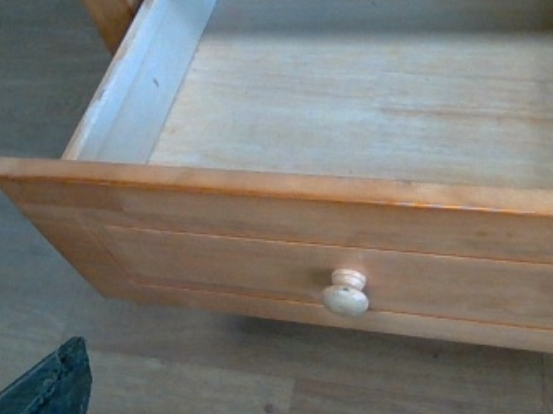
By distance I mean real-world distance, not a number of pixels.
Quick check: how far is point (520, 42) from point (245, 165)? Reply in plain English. Roughly 21.3 cm.
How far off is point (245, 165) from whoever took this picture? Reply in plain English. Estimated at 44.9 cm.
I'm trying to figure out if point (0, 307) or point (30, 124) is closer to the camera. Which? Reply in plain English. Point (0, 307) is nearer the lens.
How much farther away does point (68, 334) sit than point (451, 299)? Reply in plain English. Roughly 42.0 cm farther from the camera.
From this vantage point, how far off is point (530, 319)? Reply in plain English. That's 33.6 cm.
